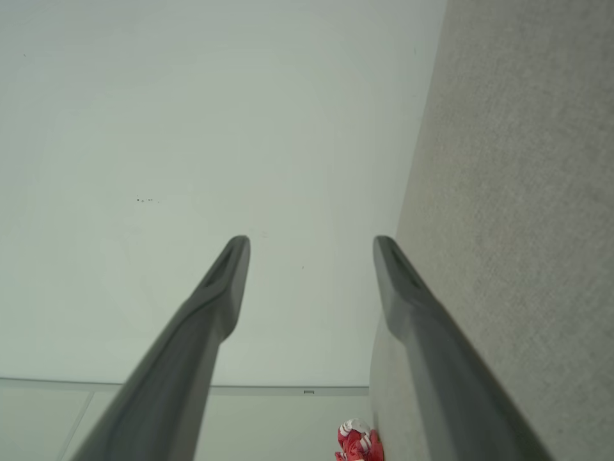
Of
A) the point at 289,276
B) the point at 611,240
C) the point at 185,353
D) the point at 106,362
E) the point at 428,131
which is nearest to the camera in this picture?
the point at 185,353

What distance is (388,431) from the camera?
0.503 meters

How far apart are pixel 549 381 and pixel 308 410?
44.07 inches

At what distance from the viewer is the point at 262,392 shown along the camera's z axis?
1177 millimetres

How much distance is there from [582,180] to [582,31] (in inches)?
2.85

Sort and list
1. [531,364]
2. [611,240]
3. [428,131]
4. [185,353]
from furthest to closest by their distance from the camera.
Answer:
1. [428,131]
2. [531,364]
3. [611,240]
4. [185,353]

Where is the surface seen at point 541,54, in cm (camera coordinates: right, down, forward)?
(13.3, -10.0, 17.0)

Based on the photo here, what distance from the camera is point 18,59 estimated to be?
1.699ft

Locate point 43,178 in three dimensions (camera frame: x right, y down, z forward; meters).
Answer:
(-0.569, -0.113, 0.660)

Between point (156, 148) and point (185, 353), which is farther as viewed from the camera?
point (156, 148)

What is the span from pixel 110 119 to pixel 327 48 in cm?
42.2

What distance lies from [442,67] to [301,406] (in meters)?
1.165

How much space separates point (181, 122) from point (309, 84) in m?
0.250

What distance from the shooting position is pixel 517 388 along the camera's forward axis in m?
0.194

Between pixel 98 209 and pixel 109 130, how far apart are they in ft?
0.669

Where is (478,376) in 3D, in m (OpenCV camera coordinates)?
(0.035, 0.029, 0.062)

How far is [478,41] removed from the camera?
23.8 centimetres

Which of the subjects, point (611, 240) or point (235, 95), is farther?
point (235, 95)

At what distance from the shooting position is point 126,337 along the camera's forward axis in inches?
39.90

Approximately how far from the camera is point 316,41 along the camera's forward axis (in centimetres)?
49.7

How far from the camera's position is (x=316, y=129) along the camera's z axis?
585 millimetres

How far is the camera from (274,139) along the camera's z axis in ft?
1.969
